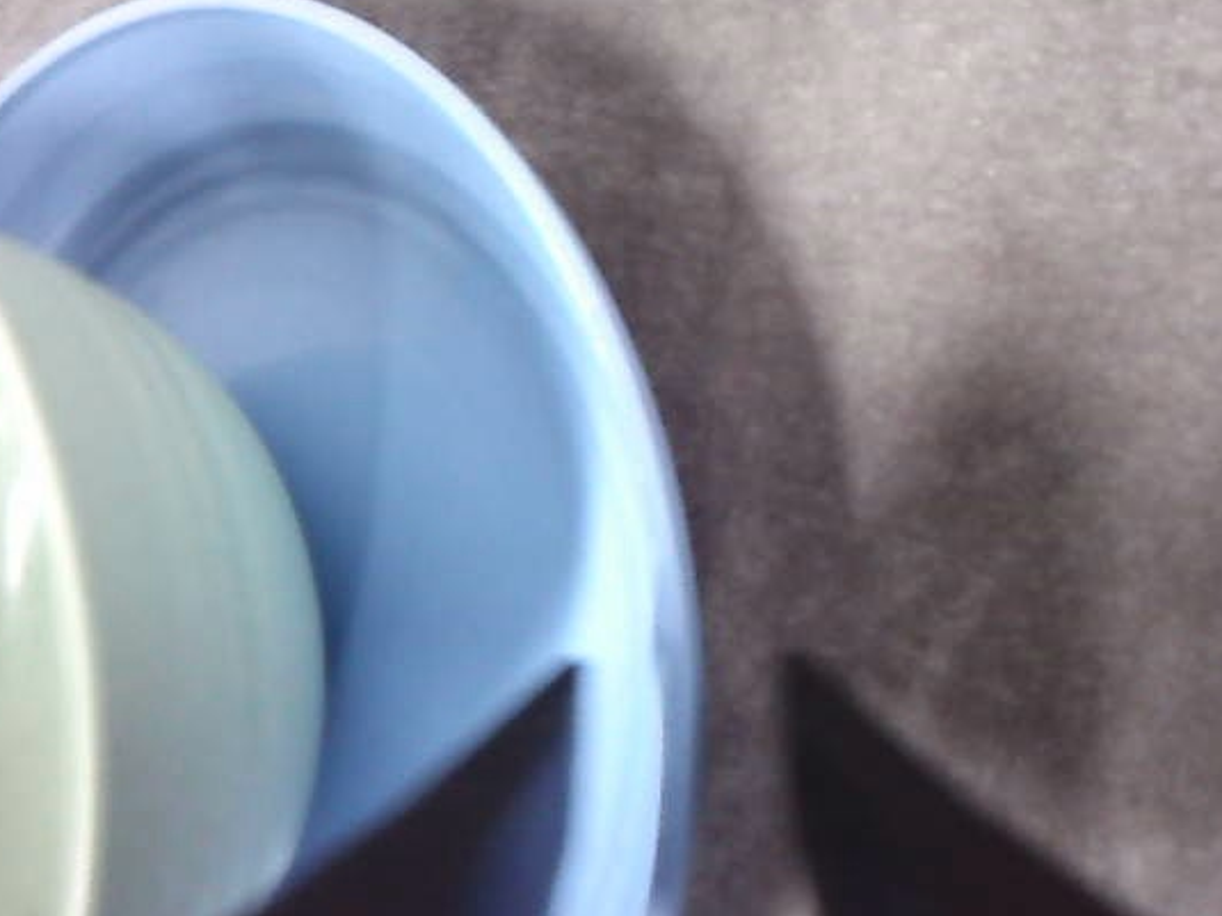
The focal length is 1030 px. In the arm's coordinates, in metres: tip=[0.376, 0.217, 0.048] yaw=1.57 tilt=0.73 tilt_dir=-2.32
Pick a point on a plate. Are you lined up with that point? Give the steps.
Plate: at (435, 423)
Going straight down, the gripper lands at: (686, 689)
Offset right in the image ≈ -0.051 m
Offset up in the image ≈ 0.035 m
Image right, in the arm's axes = (cos(yaw), sin(yaw)) = (cos(1.57), sin(1.57)) = (0.001, 1.000)
Image up, in the arm's axes = (-sin(yaw), cos(yaw)) = (-1.000, 0.001)
Move = offset right × image right + offset up × image up = -0.051 × (0.001, 1.000) + 0.035 × (-1.000, 0.001) = (-0.035, -0.051) m
New position = tip + move = (0.376, 0.217) + (-0.035, -0.051) = (0.341, 0.166) m
Length of the move = √((-0.035)² + (-0.051)²) = 0.062 m
Lined up (within 0.02 m)? 0.062 ≥ 0.02, so no
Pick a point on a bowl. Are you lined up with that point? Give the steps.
Bowl: at (115, 654)
Going straight down, the gripper lands at: (686, 689)
Offset right in the image ≈ -0.039 m
Offset up in the image ≈ 0.005 m
Image right, in the arm's axes = (cos(yaw), sin(yaw)) = (cos(1.57), sin(1.57)) = (0.001, 1.000)
Image up, in the arm's axes = (-sin(yaw), cos(yaw)) = (-1.000, 0.001)
Move = offset right × image right + offset up × image up = -0.039 × (0.001, 1.000) + 0.005 × (-1.000, 0.001) = (-0.005, -0.039) m
New position = tip + move = (0.376, 0.217) + (-0.005, -0.039) = (0.371, 0.178) m
Length of the move = √((-0.005)² + (-0.039)²) = 0.039 m
Lined up (within 0.02 m)? 0.039 ≥ 0.02, so no
